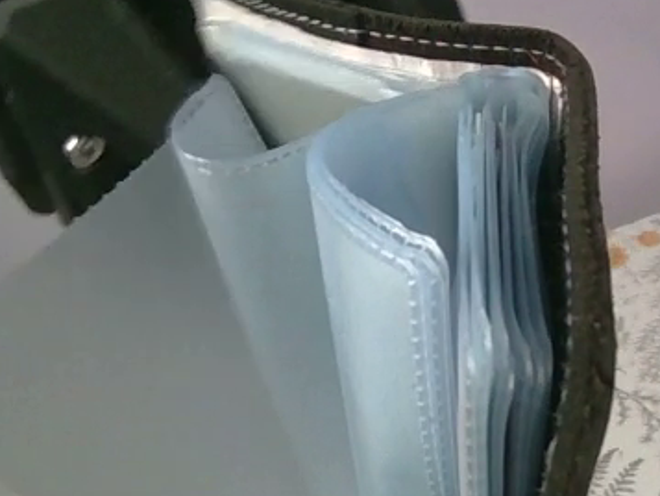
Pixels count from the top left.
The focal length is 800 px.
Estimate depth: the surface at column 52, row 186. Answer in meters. The surface at column 52, row 186 lies at roughly 0.181 meters from the camera.
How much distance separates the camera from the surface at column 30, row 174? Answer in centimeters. Seen from the camera, the surface at column 30, row 174 lies at a depth of 19.0 centimeters.
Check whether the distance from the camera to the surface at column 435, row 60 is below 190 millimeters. yes
